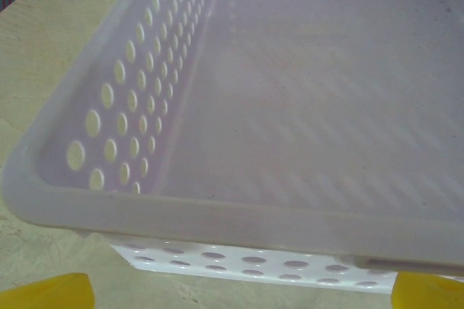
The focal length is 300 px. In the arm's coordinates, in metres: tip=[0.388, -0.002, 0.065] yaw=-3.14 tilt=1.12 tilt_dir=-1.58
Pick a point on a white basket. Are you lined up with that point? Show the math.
White basket: pixel (271, 132)
Going straight down, the gripper lands at: (242, 289)
Offset right in the picture ~ 0.021 m
Offset up in the picture ~ 0.111 m
Picture right, in the arm's axes = (cos(yaw), sin(yaw)) = (cos(-3.14), sin(-3.14)) = (-1.000, -0.002)
Picture up, in the arm's axes = (-sin(yaw), cos(yaw)) = (0.002, -1.000)
Move = offset right * picture right + offset up * picture up = 0.021 * (-1.000, -0.002) + 0.111 * (0.002, -1.000) = (-0.021, -0.111) m
New position = tip + move = (0.388, -0.002) + (-0.021, -0.111) = (0.367, -0.113) m
Length of the move = sqrt((-0.021)**2 + (-0.111)**2) = 0.113 m
Lined up (within 0.02 m)? 0.113 >= 0.02, so no
